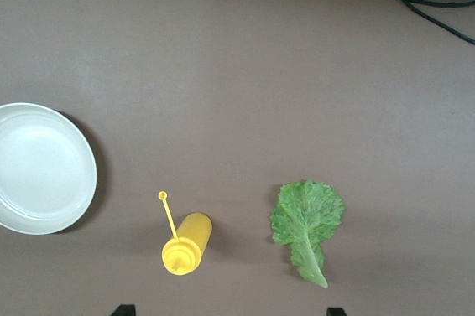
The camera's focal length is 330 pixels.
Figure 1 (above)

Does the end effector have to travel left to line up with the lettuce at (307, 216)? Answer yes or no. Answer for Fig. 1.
No.
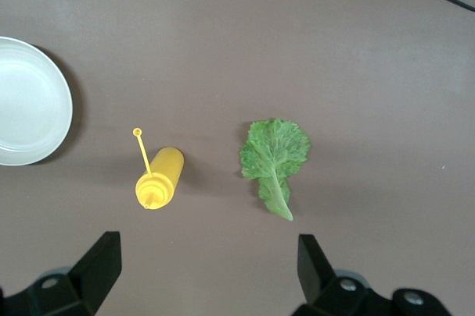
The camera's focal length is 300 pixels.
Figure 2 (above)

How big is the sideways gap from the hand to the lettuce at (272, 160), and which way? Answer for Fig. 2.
81 mm to the right.
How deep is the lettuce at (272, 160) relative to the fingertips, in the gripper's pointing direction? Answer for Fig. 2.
336 mm.
